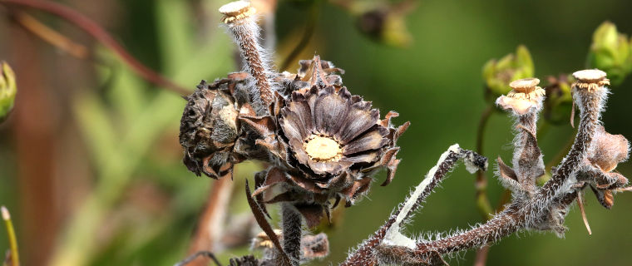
> How wide does the hand have to open to take the fuzzy stem at (540, 199)?
0.2 centimetres
> Quick one: is the dried flower head at (324, 143) under 2.7 centimetres wide? Write 1 for yes and 0 for no.
1
> I want to know how far the green flower bud at (507, 71) is from the dried flower head at (324, 143).
5.7 centimetres
